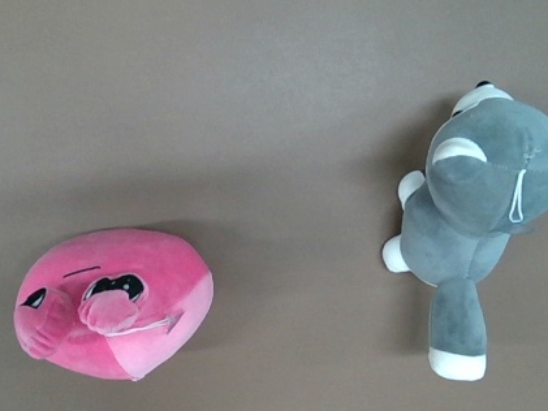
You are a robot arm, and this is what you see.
Of the pair the pink toy at (116, 302) and the dog at (479, 219), the one farther out is the dog.
Looking through the camera, pixel (158, 100) is about 20.8 inches away.
From where the picture was taken, pixel (440, 323) is about 19.1 inches away.
